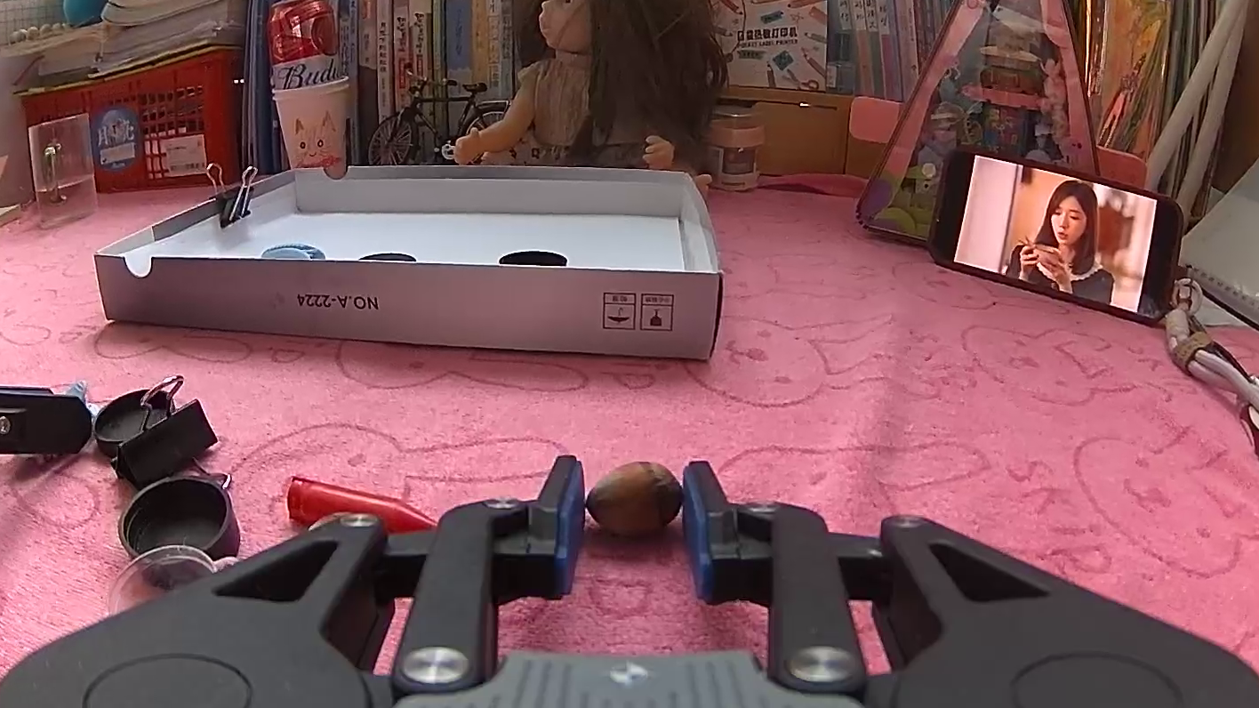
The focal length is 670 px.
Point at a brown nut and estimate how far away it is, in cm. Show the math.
Pixel: (636, 499)
Endpoints: (600, 528), (672, 473)
Span in pixels = sqrt((672 - 600)**2 + (528 - 473)**2) = 91 px
True span ~ 2.1 cm
Depth = focal length * true span / span in pixels = 670 * 2.1 / 91 = 15.5 cm
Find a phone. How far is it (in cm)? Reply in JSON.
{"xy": [1054, 234], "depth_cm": 34.9}
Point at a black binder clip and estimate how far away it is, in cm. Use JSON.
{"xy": [164, 435], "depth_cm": 16.4}
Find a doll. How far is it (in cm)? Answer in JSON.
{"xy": [596, 60], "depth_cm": 50.4}
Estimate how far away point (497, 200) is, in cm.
45.9
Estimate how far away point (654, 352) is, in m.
0.256
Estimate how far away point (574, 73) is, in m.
0.522
